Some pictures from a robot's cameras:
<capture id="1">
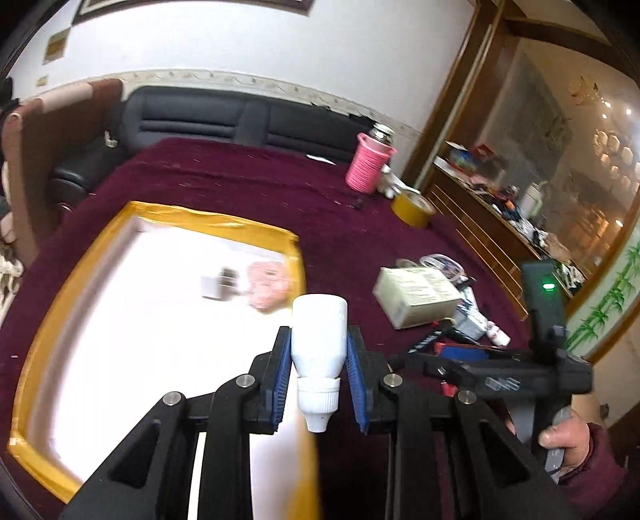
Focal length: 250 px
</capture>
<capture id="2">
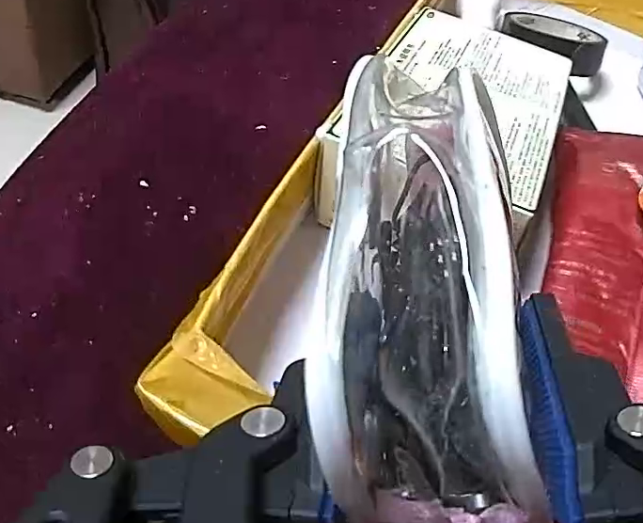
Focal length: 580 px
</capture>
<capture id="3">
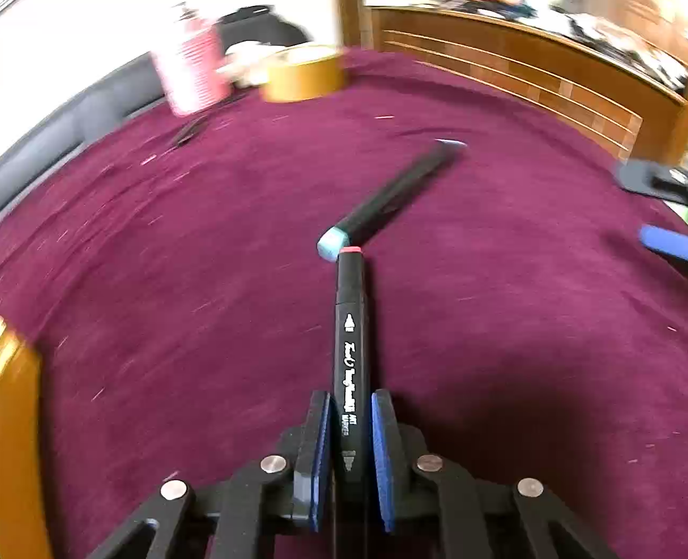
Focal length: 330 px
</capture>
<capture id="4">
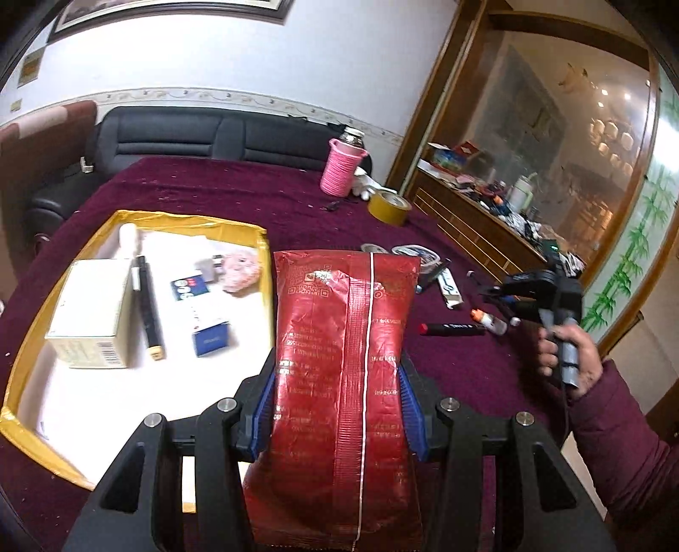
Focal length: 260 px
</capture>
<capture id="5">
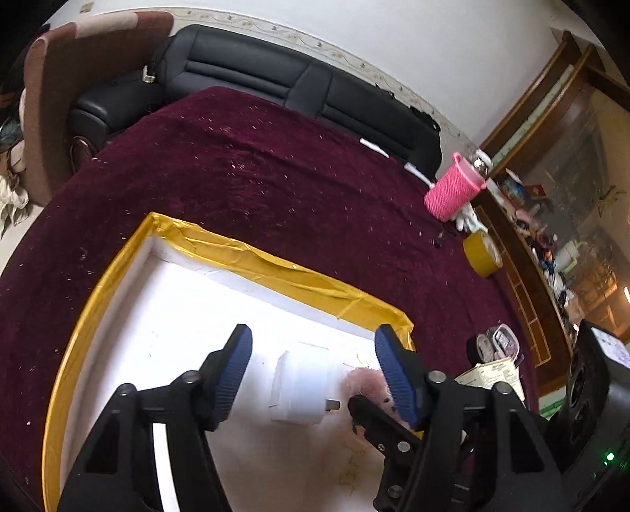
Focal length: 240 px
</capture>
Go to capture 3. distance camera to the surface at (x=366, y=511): 89 millimetres
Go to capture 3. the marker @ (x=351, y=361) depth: 124 millimetres
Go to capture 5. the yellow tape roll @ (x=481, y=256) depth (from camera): 437 millimetres
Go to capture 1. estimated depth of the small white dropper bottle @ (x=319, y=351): 105 millimetres
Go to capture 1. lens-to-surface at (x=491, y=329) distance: 337 millimetres
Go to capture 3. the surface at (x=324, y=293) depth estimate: 166 millimetres
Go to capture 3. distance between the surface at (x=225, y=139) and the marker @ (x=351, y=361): 292 millimetres
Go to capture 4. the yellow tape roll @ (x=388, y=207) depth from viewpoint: 615 millimetres
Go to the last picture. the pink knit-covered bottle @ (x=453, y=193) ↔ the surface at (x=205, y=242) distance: 484 millimetres
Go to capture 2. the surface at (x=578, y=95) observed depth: 274 millimetres
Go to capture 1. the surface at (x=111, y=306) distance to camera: 177 millimetres
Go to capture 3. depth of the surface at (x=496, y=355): 135 millimetres
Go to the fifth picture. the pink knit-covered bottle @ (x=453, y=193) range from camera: 436 millimetres
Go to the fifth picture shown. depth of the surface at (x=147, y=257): 147 millimetres
